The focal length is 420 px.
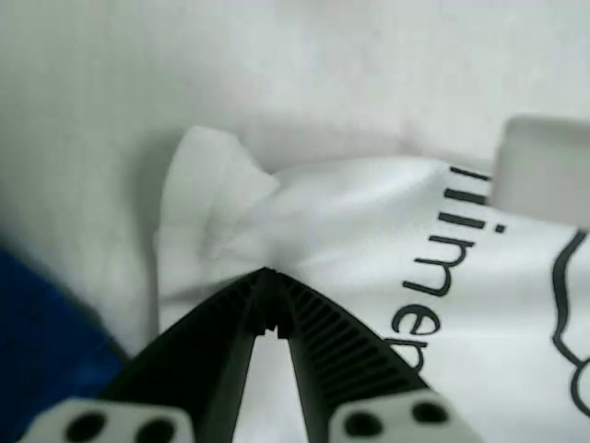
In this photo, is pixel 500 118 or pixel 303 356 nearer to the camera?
pixel 303 356

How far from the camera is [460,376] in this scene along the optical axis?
0.163m

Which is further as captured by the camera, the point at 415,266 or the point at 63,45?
the point at 415,266

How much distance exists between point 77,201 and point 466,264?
13.1 centimetres

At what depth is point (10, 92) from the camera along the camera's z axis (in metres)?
0.116

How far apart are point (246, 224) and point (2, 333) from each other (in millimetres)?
78

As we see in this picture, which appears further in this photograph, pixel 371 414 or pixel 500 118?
pixel 500 118

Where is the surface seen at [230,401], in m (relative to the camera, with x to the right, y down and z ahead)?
(-0.015, 0.041, 0.095)

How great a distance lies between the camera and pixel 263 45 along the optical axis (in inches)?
4.96

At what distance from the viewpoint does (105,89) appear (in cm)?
12.2

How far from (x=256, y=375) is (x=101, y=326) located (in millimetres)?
54

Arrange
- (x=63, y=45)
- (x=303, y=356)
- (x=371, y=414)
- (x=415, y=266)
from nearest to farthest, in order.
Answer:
(x=371, y=414) < (x=303, y=356) < (x=63, y=45) < (x=415, y=266)

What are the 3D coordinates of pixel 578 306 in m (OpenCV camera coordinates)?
(0.105, 0.031, 0.154)

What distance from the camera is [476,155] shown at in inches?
5.59

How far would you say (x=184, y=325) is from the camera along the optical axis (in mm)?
105

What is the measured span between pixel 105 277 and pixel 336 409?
0.297ft

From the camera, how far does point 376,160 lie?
0.435 feet

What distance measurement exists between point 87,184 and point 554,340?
0.572 ft

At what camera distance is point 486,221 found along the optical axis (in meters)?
0.142

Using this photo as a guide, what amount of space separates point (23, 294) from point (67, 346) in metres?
0.020

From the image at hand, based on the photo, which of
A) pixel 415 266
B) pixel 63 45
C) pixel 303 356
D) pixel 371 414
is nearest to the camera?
pixel 371 414

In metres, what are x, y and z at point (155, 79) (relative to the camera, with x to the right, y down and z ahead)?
(-0.041, -0.043, 0.124)

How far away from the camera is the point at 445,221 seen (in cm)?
14.0
